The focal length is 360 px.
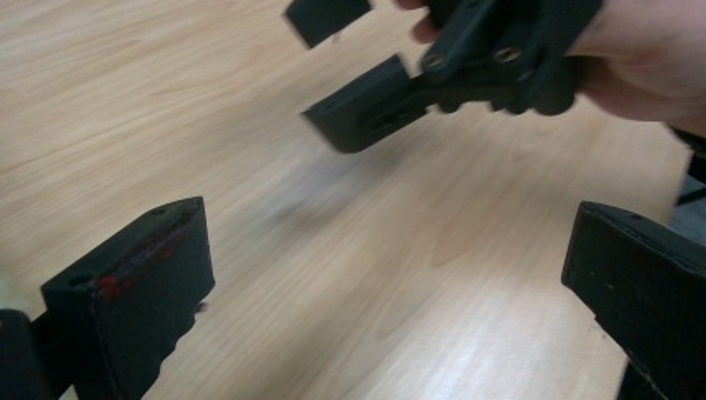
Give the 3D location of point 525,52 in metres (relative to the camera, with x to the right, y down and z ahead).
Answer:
(0.049, -0.042, 0.102)

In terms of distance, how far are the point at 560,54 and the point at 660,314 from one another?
83 millimetres

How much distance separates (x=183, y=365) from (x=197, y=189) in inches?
4.05

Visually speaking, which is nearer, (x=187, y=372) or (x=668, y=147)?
(x=187, y=372)

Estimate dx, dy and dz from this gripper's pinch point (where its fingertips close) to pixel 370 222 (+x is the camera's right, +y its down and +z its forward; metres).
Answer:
(0.002, 0.007, 0.126)

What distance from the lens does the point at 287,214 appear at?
0.755ft

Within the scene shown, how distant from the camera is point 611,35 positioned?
0.448 ft

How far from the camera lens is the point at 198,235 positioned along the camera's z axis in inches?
3.07

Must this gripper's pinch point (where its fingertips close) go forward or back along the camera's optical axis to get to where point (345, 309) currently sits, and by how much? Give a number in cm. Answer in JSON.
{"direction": "forward", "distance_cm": 9.2}

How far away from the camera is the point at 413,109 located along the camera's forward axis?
0.400 feet

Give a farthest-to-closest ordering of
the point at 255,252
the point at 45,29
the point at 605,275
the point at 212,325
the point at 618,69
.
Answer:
the point at 45,29 > the point at 255,252 > the point at 212,325 > the point at 618,69 > the point at 605,275

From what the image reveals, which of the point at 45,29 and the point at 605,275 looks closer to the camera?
the point at 605,275

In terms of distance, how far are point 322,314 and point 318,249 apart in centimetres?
3.9

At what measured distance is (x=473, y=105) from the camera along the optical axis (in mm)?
325

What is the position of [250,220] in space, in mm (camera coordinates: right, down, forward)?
(-63, 13, 222)

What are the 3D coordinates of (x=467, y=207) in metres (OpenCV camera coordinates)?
(0.083, 0.005, 0.262)

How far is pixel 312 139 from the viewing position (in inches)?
10.53

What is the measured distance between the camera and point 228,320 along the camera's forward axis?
18.9 cm

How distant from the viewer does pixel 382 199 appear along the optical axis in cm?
25.2

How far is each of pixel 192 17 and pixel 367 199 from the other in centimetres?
22.8

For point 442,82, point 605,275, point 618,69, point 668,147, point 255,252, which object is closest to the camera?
point 605,275

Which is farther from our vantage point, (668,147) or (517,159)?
(668,147)

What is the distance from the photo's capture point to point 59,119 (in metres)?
0.233

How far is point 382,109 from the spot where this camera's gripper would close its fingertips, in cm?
3.9

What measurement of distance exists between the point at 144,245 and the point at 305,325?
0.147 metres

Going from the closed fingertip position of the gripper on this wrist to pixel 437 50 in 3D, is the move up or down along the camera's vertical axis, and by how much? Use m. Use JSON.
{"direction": "up", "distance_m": 0.053}

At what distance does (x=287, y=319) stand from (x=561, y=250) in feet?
0.651
